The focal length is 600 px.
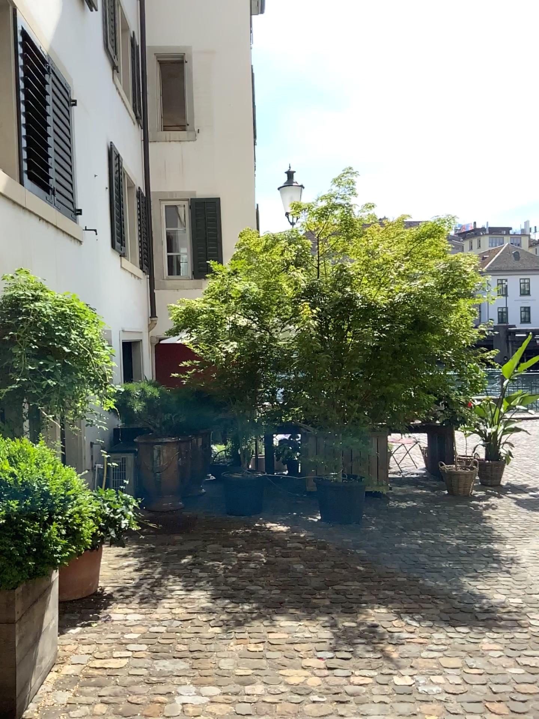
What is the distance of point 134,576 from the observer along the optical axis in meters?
4.22

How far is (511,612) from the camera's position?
11.9 ft

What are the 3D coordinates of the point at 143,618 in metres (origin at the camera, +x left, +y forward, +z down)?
(0.74, 3.47, 1.51)

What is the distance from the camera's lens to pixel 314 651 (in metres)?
3.07

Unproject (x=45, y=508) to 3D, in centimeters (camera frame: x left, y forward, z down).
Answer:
(96, 255, 64)

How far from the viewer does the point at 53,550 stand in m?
2.57

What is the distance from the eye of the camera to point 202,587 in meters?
3.98

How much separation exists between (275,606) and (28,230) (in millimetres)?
3366

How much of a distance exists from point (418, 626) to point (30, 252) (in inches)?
152

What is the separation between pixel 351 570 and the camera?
14.3 ft

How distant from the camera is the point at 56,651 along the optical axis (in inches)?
118

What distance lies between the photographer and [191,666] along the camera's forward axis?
2.92 m

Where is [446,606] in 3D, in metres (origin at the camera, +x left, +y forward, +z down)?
(-1.08, 3.66, 1.52)

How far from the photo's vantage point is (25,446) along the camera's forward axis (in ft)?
8.85
